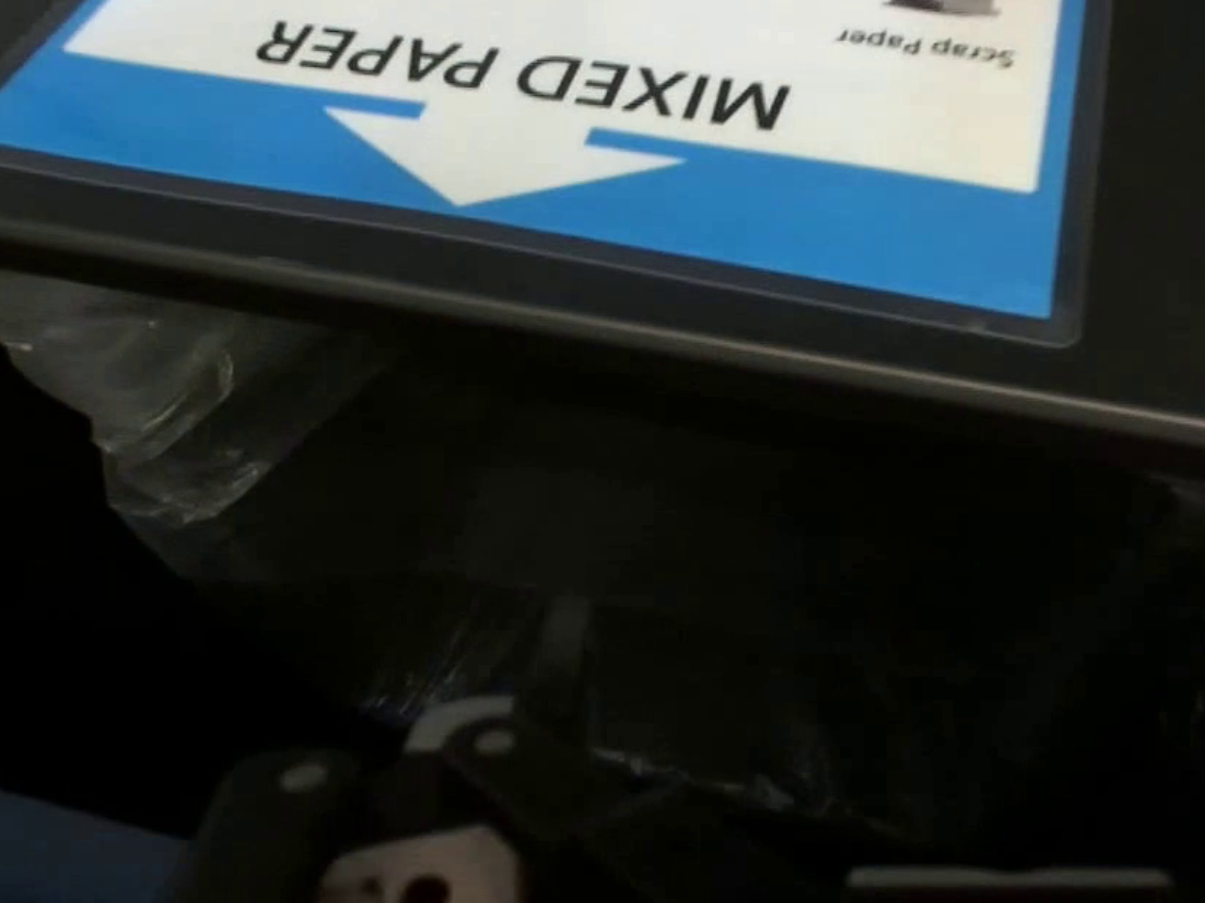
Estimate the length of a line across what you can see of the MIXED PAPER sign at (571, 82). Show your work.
True size ~ 28.3 cm
Edges: (60, 24), (1078, 141)
Size in the image = sqrt((1078 - 60)**2 + (141 - 24)**2) = 1025 px
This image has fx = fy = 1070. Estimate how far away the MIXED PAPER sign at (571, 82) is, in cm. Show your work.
Distance from the camera = focal length * true size / size in the image = 1070 * 28.3 / 1025 = 29.5 cm
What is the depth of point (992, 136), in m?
0.269
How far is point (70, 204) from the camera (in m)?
0.268
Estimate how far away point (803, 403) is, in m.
0.242
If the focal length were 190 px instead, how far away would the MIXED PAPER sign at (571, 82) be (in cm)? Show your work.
Distance from the camera = focal length * true size / size in the image = 190 * 28.3 / 1025 = 5.2 cm
